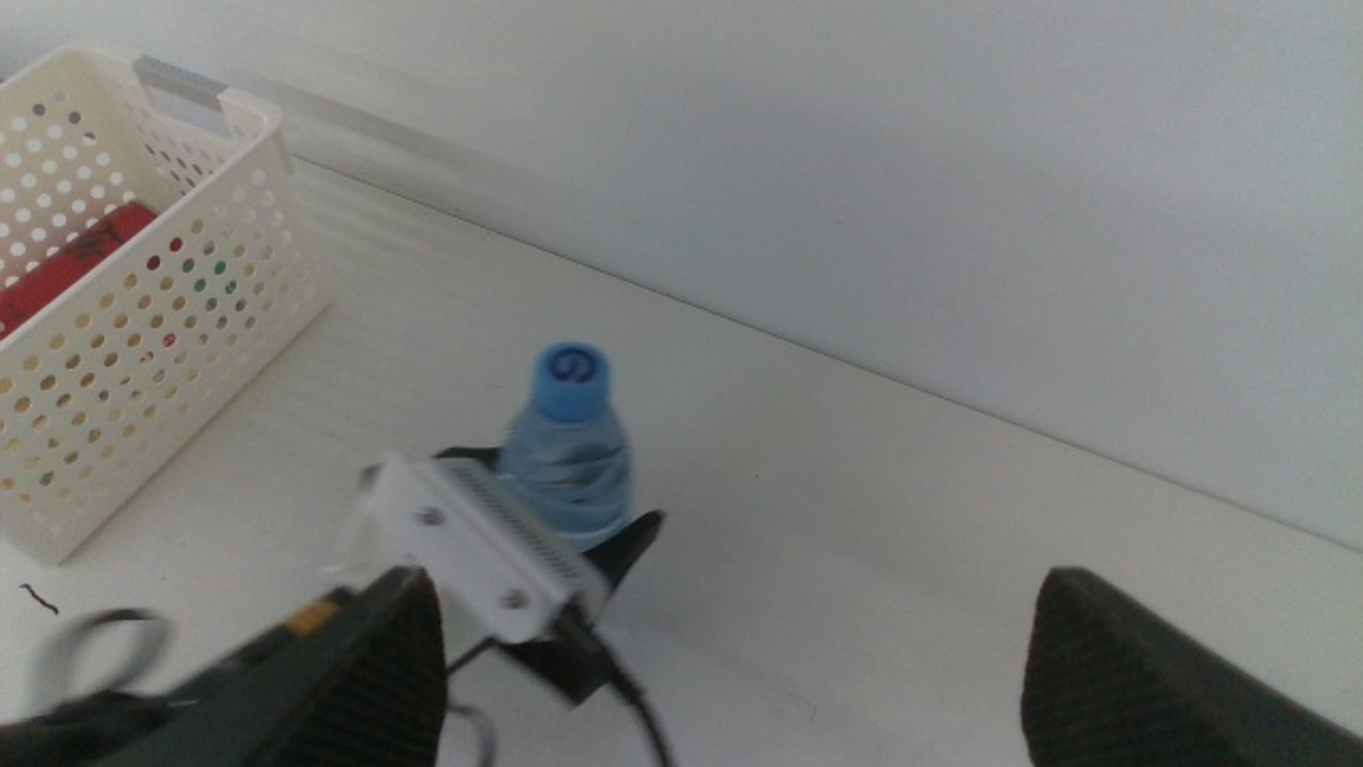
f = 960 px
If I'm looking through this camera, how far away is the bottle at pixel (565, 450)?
41.3 centimeters
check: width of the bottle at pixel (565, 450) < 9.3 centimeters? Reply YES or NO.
YES
